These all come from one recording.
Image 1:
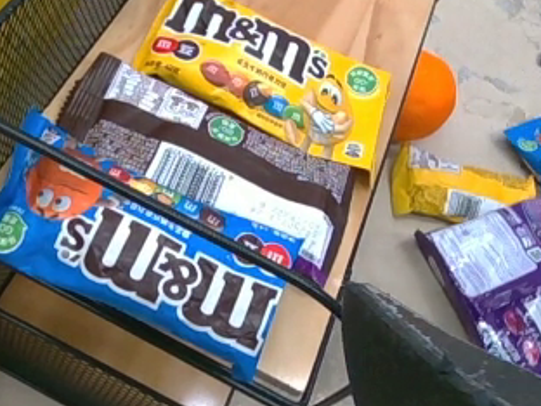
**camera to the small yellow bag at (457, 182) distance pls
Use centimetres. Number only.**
55.8

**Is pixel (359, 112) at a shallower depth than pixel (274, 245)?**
no

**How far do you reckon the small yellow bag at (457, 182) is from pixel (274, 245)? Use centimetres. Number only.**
33.0

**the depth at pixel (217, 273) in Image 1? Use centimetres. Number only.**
25.2

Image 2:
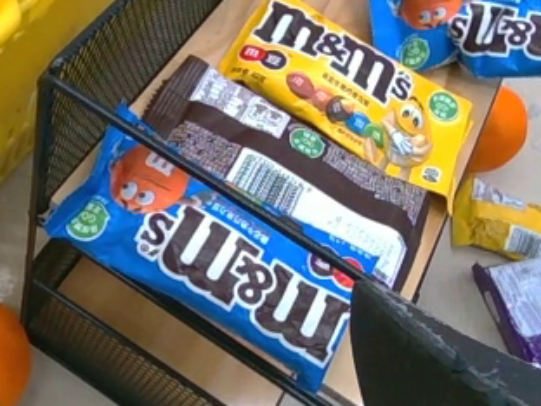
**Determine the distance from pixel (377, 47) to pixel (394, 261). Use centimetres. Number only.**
12.1

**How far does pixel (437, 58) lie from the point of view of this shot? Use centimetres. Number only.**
36.3

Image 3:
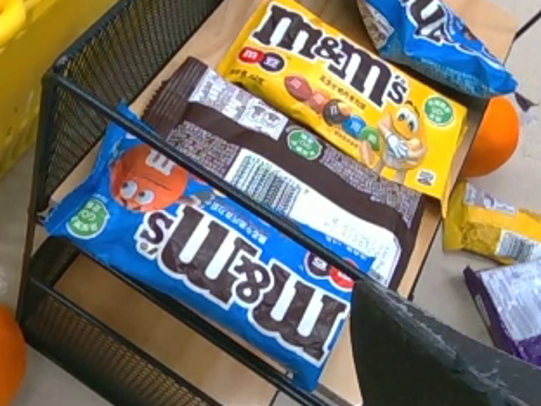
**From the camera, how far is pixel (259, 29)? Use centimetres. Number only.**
32.9

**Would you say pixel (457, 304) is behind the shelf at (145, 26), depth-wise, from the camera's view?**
yes

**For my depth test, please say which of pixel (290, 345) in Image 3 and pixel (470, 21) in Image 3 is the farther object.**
pixel (470, 21) in Image 3

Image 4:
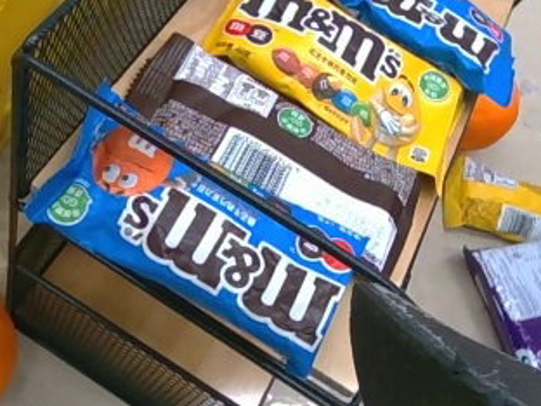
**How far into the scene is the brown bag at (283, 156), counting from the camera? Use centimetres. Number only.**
28.3

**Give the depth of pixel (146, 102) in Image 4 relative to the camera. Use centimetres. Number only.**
28.0

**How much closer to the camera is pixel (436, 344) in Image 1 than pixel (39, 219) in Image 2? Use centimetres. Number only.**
15.6

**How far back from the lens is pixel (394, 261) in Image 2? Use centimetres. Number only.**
29.1

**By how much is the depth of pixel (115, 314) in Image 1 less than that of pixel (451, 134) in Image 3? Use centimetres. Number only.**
8.9

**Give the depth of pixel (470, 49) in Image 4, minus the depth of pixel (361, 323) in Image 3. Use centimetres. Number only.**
19.8

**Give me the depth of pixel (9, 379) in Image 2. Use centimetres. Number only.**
33.4

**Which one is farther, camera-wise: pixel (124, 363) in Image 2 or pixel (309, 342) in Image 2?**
pixel (124, 363) in Image 2

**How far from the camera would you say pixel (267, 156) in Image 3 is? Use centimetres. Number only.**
29.5

